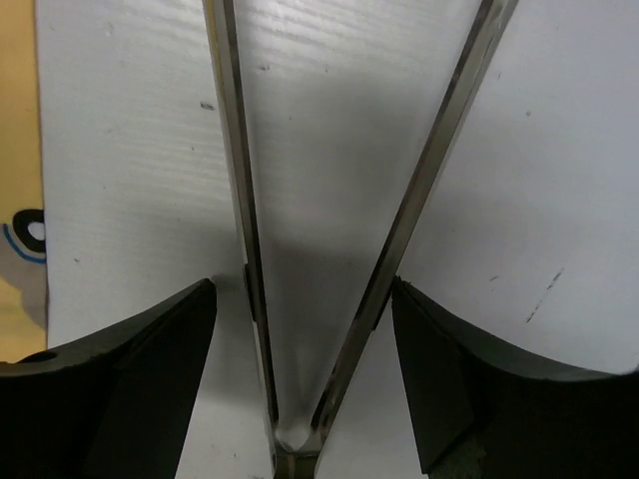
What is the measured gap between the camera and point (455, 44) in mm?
120

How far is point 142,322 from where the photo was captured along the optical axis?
0.322ft

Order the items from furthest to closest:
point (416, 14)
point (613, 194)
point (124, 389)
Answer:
point (613, 194)
point (416, 14)
point (124, 389)

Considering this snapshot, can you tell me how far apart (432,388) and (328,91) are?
0.305ft

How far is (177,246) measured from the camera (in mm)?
145

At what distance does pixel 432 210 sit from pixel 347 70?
0.183 feet

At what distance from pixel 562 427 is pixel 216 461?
0.590ft

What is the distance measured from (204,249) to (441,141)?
0.093m

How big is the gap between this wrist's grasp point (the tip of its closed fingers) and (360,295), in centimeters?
2.3

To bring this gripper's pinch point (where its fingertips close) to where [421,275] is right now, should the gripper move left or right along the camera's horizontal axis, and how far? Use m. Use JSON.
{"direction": "right", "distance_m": 0.045}

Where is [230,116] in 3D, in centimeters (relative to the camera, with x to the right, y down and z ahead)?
(-2.9, -4.2, 12.7)

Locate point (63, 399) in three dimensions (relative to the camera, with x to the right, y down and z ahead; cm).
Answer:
(-4.1, 2.5, 6.2)

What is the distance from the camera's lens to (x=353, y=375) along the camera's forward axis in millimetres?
169

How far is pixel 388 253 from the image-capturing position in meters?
0.146

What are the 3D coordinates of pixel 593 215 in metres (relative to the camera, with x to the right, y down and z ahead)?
(0.100, -0.011, 0.141)

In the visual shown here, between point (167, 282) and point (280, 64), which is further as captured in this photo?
point (167, 282)

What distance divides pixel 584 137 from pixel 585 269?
0.170 feet

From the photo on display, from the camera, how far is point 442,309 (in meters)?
0.112

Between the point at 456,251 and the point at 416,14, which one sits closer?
the point at 416,14

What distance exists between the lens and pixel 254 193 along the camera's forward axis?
0.137 meters

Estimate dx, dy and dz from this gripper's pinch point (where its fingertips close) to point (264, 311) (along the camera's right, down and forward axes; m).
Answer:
(-0.016, 0.010, 0.007)

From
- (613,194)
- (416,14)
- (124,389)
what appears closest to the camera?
(124,389)

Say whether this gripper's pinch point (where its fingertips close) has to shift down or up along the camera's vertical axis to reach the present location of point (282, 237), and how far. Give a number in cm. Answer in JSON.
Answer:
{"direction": "up", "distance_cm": 2.0}

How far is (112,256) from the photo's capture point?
0.146 m

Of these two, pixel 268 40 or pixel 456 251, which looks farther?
pixel 456 251

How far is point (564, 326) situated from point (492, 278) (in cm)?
4.1

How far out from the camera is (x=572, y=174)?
5.32 inches
